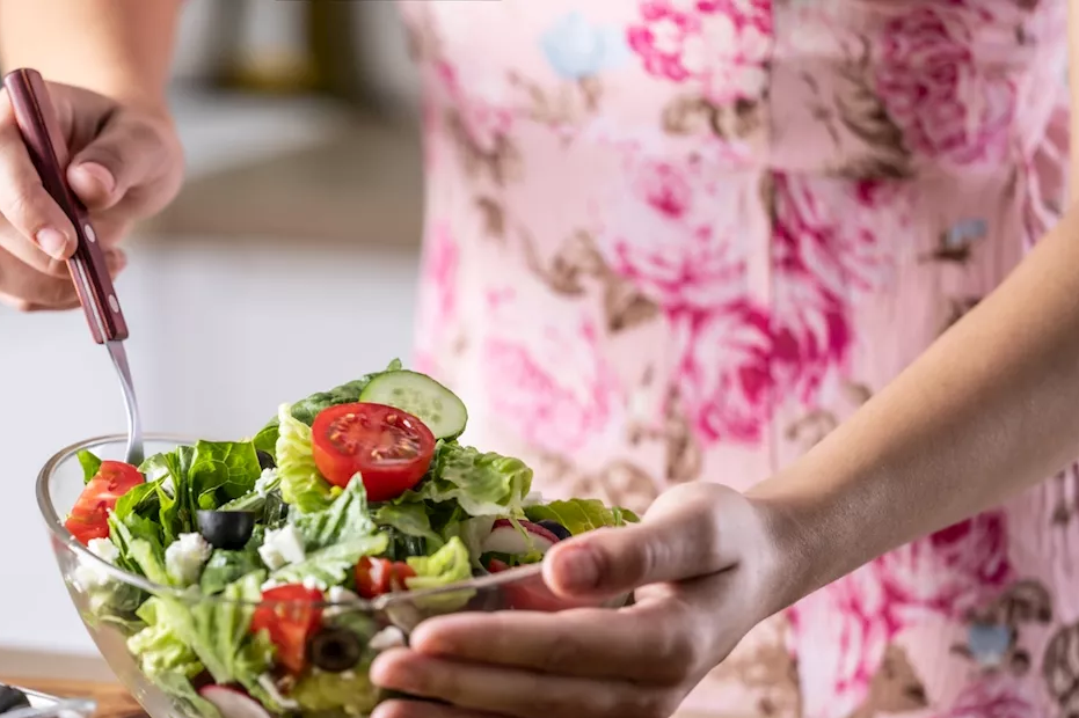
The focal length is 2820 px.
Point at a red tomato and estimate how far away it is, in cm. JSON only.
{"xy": [371, 448], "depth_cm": 108.5}
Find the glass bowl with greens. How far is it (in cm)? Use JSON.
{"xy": [296, 571], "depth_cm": 105.9}
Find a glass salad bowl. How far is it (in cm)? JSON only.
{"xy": [227, 630], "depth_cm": 103.8}
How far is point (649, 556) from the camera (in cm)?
102.7
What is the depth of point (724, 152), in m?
1.43
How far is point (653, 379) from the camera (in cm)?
147.9
